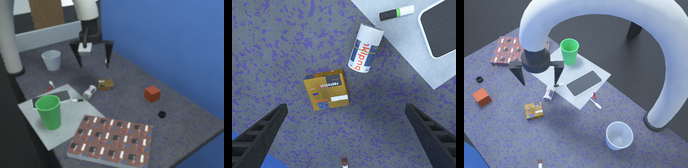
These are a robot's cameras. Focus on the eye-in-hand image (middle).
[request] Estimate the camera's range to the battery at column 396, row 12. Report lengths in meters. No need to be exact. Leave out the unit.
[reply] 0.20
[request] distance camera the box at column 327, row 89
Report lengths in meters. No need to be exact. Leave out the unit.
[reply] 0.25
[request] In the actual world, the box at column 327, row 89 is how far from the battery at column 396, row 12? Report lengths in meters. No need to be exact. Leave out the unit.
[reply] 0.15
